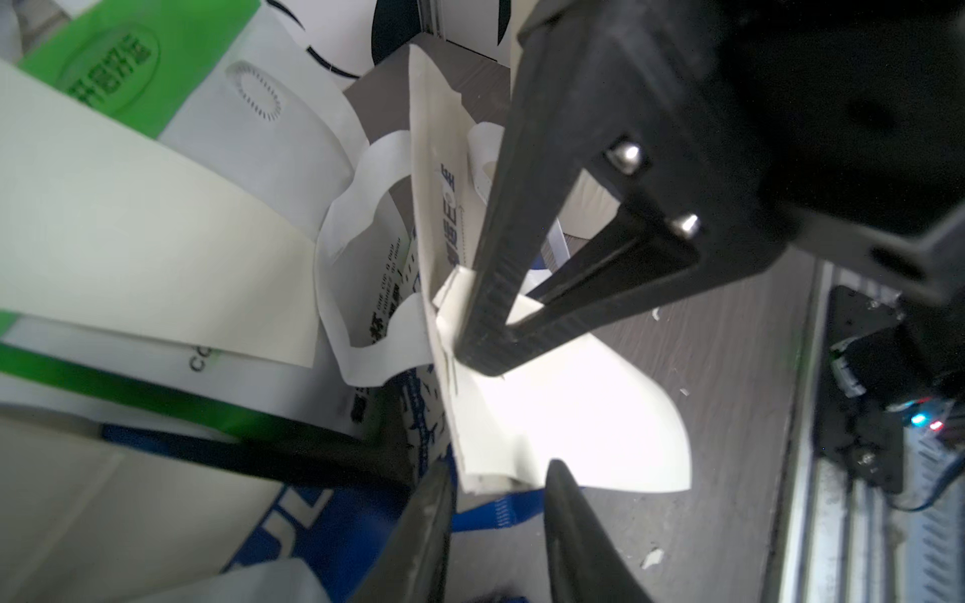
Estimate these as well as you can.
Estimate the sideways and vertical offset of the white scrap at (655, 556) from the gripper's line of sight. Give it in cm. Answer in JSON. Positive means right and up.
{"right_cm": 13, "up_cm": -22}
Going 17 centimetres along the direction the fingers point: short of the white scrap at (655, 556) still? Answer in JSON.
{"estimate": false}
